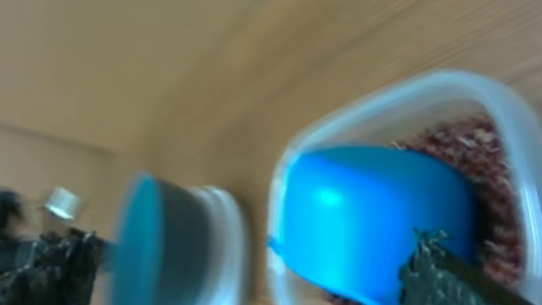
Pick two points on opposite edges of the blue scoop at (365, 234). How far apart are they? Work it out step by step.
Real span ≈ 7.3 cm
Edge pixels: (328, 290), (421, 153)
Span in pixels = √((421 − 328)² + (290 − 153)²) = 166 px
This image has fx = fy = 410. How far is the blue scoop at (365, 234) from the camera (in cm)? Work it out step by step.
Depth = focal length × real span ÷ span in pixels = 410 × 7.3 ÷ 166 = 18.0 cm
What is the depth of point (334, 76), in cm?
35.1
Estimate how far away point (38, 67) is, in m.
0.779
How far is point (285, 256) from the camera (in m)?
0.188
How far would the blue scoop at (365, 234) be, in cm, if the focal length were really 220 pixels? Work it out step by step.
Depth = focal length × real span ÷ span in pixels = 220 × 7.3 ÷ 166 = 9.7 cm
